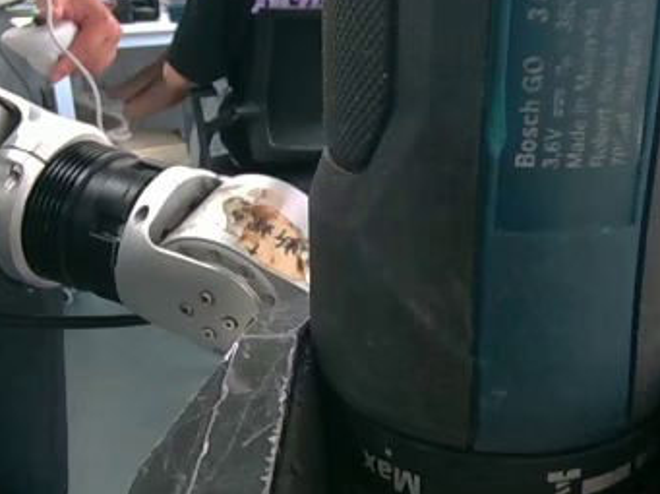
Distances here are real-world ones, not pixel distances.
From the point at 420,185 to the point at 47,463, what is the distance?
95.4 cm

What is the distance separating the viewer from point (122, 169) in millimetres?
285

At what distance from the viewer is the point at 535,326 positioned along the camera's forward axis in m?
0.064

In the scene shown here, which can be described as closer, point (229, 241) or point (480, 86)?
point (480, 86)

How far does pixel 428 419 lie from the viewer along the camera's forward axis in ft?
0.227

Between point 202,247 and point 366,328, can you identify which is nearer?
point 366,328

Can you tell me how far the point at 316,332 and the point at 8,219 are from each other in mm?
240

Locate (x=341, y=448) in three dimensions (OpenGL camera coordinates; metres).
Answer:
(0.001, -0.021, -0.079)

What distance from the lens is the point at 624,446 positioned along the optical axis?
71 millimetres

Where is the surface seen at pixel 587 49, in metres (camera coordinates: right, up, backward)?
(0.020, 0.015, -0.057)

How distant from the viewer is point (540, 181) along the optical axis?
6.0cm

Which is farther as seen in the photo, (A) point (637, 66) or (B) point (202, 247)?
(B) point (202, 247)

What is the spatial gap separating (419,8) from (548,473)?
1.71 inches

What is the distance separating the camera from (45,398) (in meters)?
0.881

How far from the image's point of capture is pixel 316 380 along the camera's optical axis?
3.16 inches

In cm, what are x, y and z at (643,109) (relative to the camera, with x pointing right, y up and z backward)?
(2.5, 1.1, -5.9)

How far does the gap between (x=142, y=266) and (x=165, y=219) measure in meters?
0.018

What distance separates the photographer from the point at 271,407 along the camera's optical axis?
0.067m

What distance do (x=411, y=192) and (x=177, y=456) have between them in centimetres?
2.9

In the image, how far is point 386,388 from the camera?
0.071 meters

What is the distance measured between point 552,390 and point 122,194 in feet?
0.766
